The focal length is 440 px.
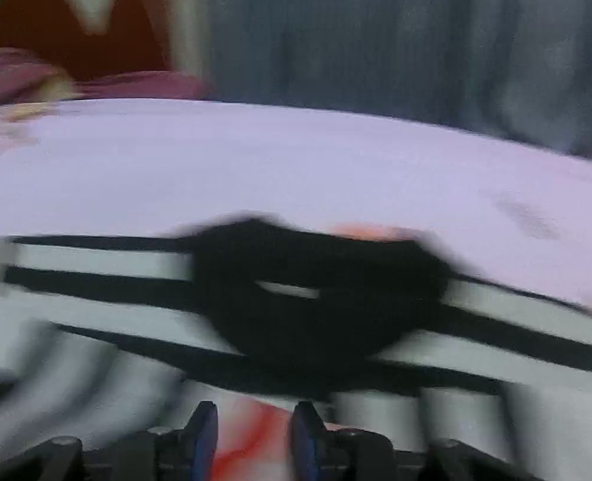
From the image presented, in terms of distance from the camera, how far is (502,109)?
4.138 ft

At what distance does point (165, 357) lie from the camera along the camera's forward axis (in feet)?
0.622

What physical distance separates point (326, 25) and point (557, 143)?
0.833 meters

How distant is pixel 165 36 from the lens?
4.692ft

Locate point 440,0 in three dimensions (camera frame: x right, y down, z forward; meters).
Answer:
(0.447, -0.755, 1.160)

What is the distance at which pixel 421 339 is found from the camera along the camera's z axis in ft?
0.660

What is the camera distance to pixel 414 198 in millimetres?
311

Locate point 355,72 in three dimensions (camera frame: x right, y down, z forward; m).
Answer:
(0.198, -0.552, 1.353)

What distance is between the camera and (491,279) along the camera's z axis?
24.5 centimetres

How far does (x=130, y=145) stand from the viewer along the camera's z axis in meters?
0.374

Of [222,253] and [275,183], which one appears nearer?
[222,253]

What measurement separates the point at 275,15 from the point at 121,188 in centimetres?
121.5

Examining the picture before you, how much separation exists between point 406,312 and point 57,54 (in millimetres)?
1824

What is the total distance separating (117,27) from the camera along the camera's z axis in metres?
1.425

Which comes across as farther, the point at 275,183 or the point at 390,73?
the point at 390,73

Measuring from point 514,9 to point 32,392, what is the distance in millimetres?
1452

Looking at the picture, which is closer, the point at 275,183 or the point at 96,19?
the point at 275,183

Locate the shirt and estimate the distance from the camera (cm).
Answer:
[317, 318], 21.2 cm
